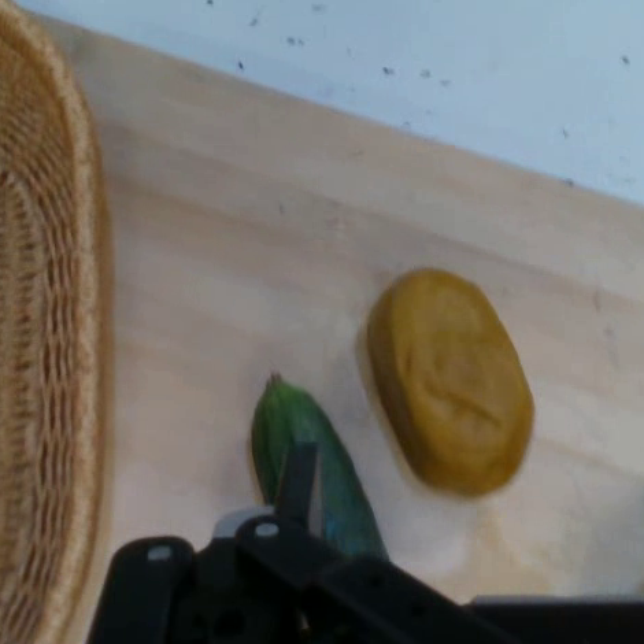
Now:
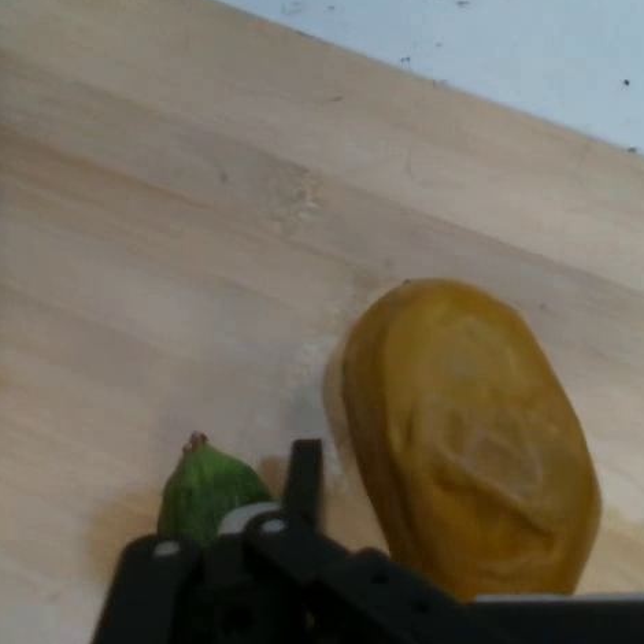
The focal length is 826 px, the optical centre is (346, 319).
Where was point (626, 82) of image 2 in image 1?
[565, 134]
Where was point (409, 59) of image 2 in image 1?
[408, 123]
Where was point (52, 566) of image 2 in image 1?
[178, 469]
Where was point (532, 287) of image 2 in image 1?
[497, 277]
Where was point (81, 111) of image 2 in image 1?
[183, 170]
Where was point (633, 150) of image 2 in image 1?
[569, 181]
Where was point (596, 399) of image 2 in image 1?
[542, 351]
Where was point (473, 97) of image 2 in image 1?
[454, 149]
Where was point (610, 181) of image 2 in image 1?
[551, 203]
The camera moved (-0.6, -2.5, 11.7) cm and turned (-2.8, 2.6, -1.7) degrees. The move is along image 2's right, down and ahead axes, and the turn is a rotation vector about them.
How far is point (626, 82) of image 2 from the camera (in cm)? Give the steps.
Match in image 1: (565, 134)
Lens distortion: small
Corrected for the turn = (565, 134) rotated by (2.8, -2.6, 1.7) degrees = (534, 99)
Parallax in x = 534 - 626 = -92 px
Pixels from centre = 534 - 346 = 188 px
Depth = (focal length * move right - pixels from centre * move ahead) / parallax = (826 * (-0.6) - 188 * 11.7) / (-92) = (-495.6 - 2199.6) / (-92) = -2695.2 / (-92) = 29.3 cm
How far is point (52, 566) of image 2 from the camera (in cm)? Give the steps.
Match in image 1: (178, 469)
Lens distortion: small
Corrected for the turn = (178, 469) rotated by (2.8, -2.6, 1.7) degrees = (136, 423)
Parallax in y = 423 - 566 = -143 px
Pixels from centre = 423 - 319 = 104 px
Depth = (focal length * move down - pixels from centre * move ahead) / parallax = (826 * (-2.5) - 104 * 11.7) / (-143) = (-2065 - 1216.8) / (-143) = -3281.8 / (-143) = 22.9 cm
